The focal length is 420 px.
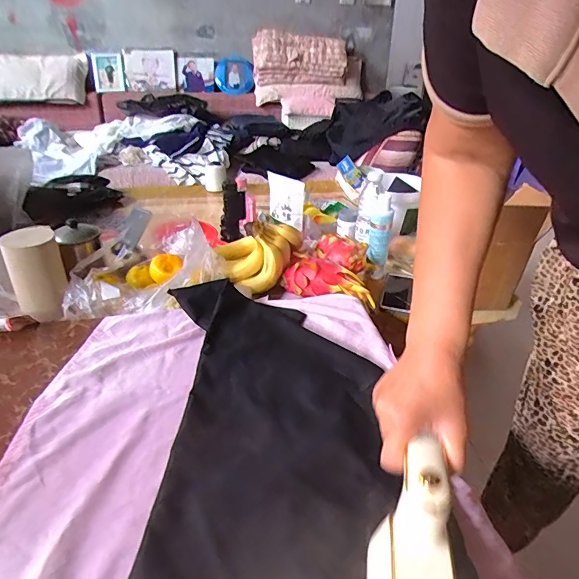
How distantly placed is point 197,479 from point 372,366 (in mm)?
286

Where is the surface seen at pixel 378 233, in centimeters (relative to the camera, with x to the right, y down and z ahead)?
(19.5, -12.3, 91.5)

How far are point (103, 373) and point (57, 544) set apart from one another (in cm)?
24.4

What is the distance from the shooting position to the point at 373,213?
35.79 inches

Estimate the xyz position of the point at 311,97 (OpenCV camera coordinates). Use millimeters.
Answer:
(123, -1099, 2393)

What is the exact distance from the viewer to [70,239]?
0.884 m

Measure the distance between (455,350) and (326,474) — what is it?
19.9 cm

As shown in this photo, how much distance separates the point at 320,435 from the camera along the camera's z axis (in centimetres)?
50.6

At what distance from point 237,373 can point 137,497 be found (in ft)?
0.665

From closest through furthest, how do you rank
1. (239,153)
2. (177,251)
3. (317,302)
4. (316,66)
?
(317,302), (177,251), (239,153), (316,66)

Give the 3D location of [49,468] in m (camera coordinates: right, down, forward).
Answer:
(-0.277, 0.206, 0.481)

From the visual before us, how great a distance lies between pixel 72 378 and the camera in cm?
59.7

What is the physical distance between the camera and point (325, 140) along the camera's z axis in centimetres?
222.6

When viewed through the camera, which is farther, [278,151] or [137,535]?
[278,151]

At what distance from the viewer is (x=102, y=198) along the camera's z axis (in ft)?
4.243

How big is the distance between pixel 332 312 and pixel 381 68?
2.177 metres

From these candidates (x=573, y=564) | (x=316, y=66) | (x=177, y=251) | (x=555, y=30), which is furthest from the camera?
(x=316, y=66)

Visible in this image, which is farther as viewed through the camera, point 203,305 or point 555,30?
point 203,305

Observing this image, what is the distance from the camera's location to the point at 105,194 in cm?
130.6

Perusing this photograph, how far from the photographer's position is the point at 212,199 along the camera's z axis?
1.388m

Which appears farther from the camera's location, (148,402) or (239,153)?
(239,153)

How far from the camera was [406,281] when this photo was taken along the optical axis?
96.2cm

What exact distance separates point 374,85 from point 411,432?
244.3cm
